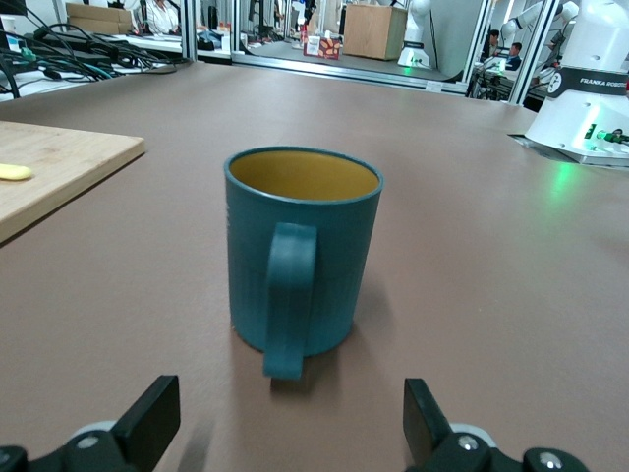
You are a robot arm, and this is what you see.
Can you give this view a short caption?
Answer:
Teal mug with a yellow interior
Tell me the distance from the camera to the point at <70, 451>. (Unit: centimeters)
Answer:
10.0 centimeters
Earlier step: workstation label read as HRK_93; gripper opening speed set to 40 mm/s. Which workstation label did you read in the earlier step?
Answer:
HRK_93
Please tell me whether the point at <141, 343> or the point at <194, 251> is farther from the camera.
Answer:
the point at <194, 251>
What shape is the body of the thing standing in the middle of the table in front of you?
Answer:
It is roughly a cylinder that narrows slightly towards the bottom.
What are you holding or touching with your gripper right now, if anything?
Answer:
Your gripper isn't holding or touching anything.
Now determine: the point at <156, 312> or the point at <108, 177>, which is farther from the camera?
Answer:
the point at <108, 177>
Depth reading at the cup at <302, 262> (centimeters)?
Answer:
15.3 centimeters
